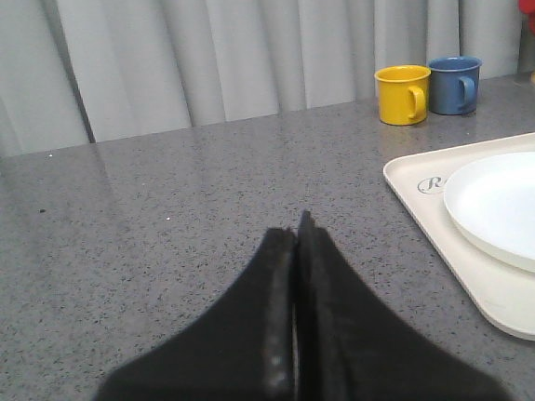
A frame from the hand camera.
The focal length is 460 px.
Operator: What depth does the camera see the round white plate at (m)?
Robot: approximately 0.421 m
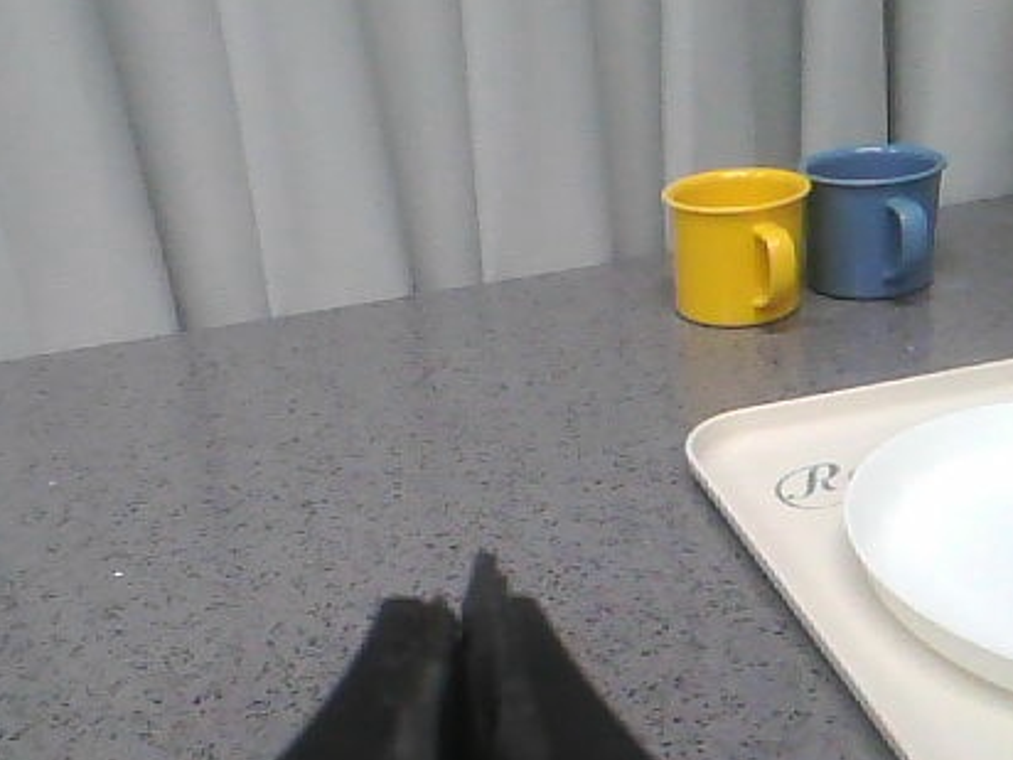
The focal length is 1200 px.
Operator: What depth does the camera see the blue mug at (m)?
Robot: approximately 0.626 m
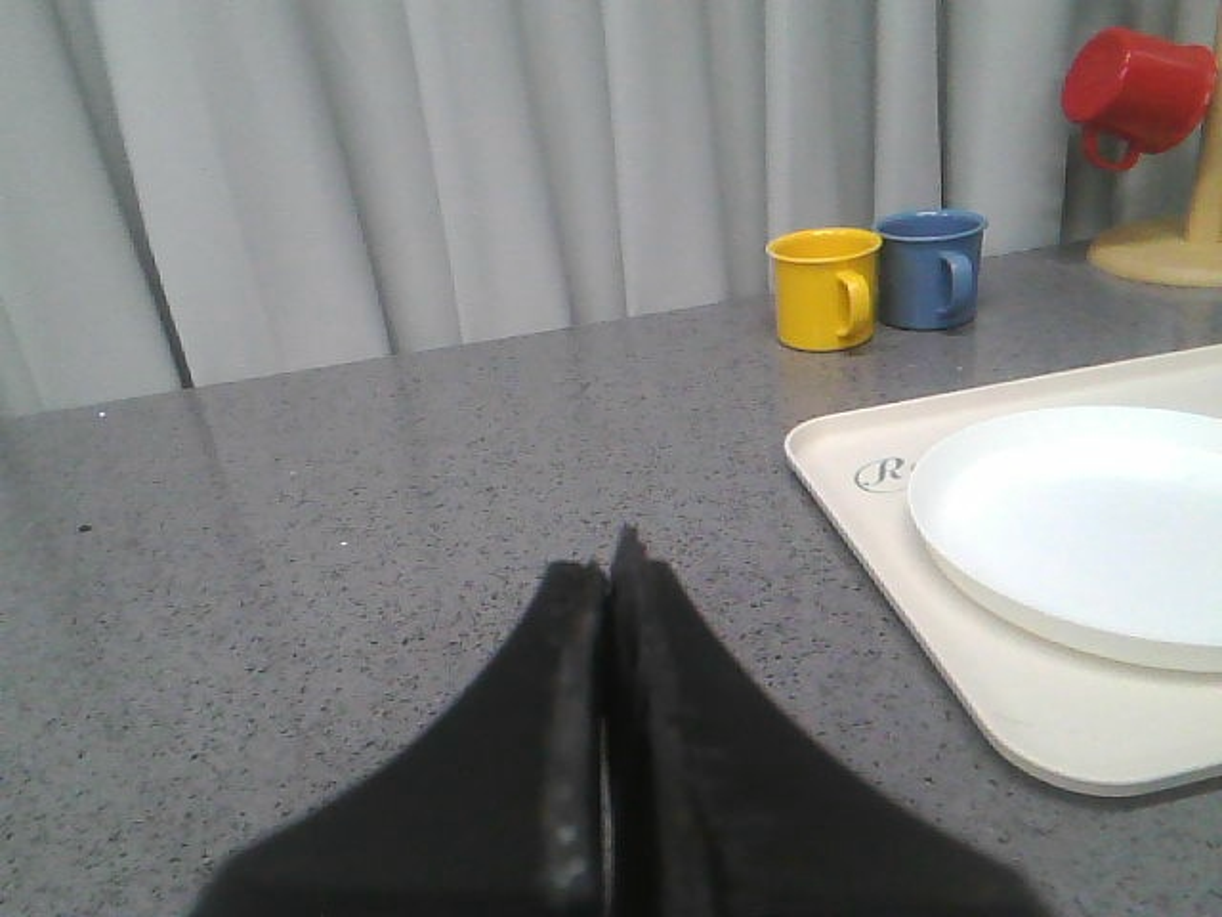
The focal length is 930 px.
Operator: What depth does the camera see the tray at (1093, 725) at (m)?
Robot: approximately 0.316 m
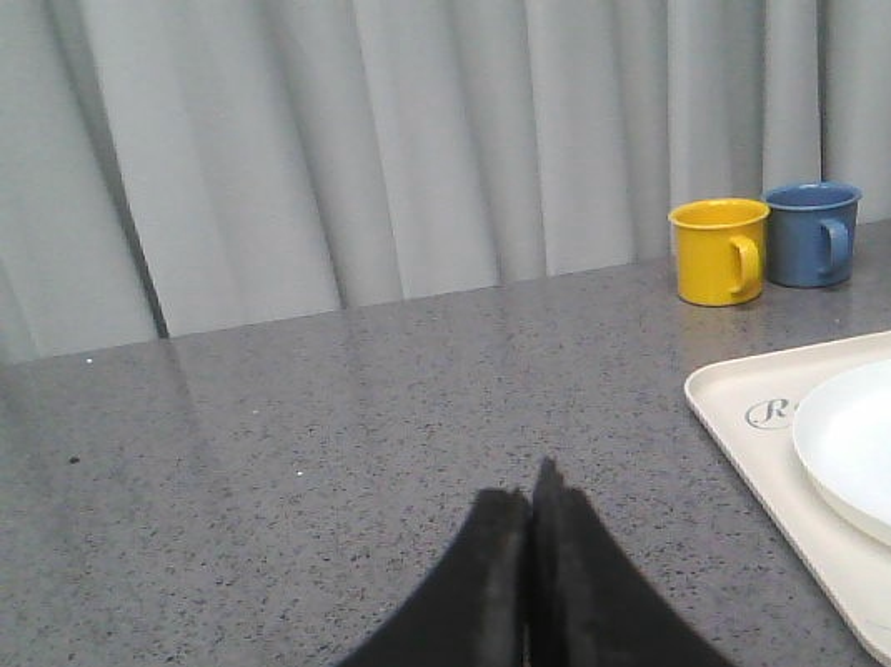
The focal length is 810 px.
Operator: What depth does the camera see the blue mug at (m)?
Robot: approximately 0.628 m
